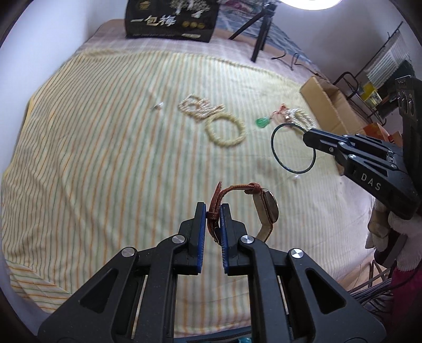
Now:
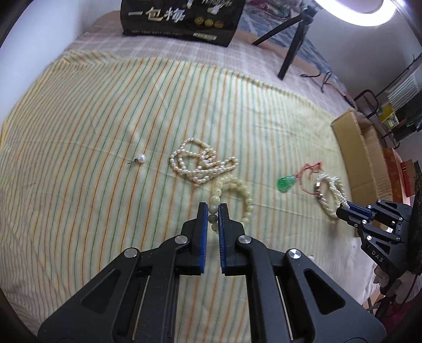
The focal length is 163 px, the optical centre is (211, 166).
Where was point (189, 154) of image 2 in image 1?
[191, 102]
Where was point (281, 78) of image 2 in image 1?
[254, 61]
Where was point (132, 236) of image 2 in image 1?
[155, 151]
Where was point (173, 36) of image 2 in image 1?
[166, 37]
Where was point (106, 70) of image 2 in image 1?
[122, 60]
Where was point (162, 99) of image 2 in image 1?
[169, 75]
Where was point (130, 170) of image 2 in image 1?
[153, 112]
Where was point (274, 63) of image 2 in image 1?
[247, 51]
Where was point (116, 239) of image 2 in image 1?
[143, 155]
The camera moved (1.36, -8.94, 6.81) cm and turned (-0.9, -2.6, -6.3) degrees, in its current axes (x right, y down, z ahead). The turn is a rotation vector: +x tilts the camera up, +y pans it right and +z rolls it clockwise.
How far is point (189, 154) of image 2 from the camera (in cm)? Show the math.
Match in image 1: (191, 102)
Lens distortion: too large to triangulate
Depth by eye ≈ 16.1 cm
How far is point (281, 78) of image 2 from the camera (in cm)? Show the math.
Match in image 1: (254, 61)
Lens distortion: too large to triangulate
Depth by eye ≈ 28.7 cm
